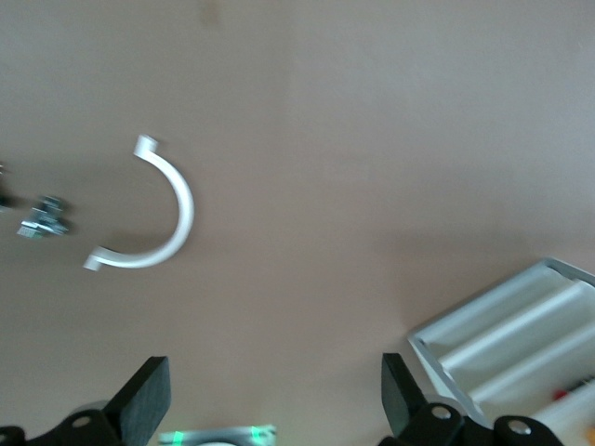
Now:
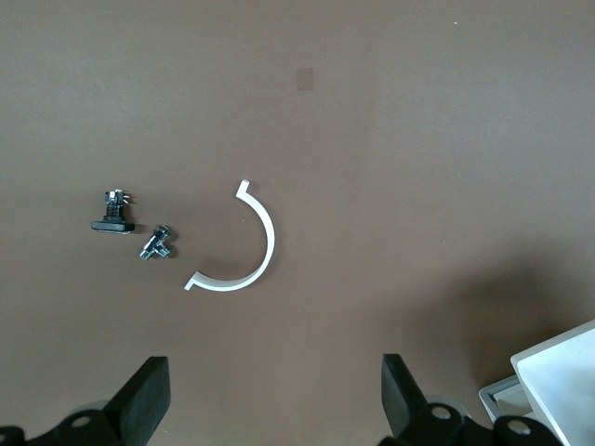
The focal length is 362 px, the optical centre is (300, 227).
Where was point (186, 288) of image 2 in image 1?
[91, 268]
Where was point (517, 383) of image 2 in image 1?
[443, 325]
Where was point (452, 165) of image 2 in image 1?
[377, 113]
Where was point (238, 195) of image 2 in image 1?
[141, 155]
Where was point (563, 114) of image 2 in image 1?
[483, 56]
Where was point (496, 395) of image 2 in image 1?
[427, 338]
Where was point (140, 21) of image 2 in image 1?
out of view
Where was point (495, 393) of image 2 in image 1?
[426, 337]
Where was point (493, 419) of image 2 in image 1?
[422, 362]
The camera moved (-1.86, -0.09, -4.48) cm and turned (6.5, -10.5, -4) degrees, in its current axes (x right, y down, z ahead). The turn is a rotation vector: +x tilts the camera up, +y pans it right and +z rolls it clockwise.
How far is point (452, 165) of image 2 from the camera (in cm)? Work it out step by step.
In image 1: (377, 113)
Lens distortion: small
Without the rotation = (377, 113) rotated by (-6.5, 10.5, 4) degrees = (453, 160)
Shift in y = 160 − 165 = -5 px, too small to triangulate
Depth by eye ≈ 52.6 cm
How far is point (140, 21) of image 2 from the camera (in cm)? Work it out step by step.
In image 1: out of view, so can't triangulate
Depth by eye ≈ 50.5 cm
